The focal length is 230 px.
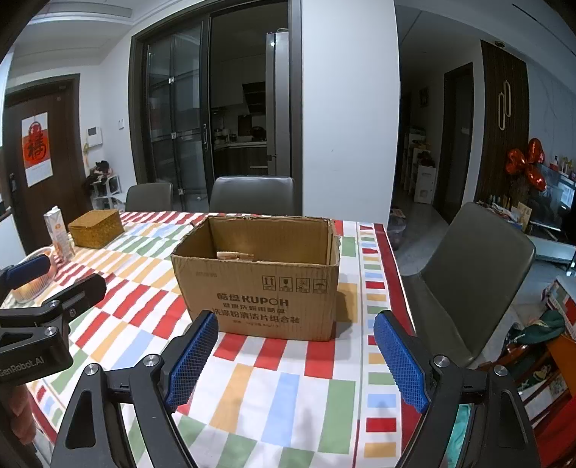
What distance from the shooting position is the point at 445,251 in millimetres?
691

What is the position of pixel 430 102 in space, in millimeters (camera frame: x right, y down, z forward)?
(2250, -2178, 2814)

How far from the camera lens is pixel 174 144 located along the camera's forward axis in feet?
5.674

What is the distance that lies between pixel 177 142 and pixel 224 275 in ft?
6.087

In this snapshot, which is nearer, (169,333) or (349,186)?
(169,333)

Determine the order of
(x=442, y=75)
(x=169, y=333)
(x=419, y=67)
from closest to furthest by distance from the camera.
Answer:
(x=169, y=333), (x=442, y=75), (x=419, y=67)

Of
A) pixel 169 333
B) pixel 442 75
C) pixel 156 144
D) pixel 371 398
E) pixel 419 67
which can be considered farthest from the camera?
pixel 419 67

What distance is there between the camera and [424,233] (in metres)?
2.294

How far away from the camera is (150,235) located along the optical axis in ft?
2.336

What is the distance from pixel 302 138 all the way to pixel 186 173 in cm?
106.3

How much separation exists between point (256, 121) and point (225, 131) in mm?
581

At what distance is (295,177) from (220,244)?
115.4 cm

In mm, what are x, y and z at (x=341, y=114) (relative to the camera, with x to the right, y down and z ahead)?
(318, -729, 1261)

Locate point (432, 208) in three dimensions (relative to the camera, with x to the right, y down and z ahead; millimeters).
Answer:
(2177, -422, 3048)

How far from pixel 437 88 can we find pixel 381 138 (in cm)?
266.3

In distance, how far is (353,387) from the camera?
0.851 ft

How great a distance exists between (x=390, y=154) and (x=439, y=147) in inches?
90.76

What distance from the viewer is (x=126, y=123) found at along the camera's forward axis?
5.229 ft

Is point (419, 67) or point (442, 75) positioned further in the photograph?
point (419, 67)

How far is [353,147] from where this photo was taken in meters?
1.334

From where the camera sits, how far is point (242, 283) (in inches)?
11.66

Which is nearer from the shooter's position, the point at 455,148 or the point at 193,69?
the point at 193,69

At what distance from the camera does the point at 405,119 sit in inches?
138.38
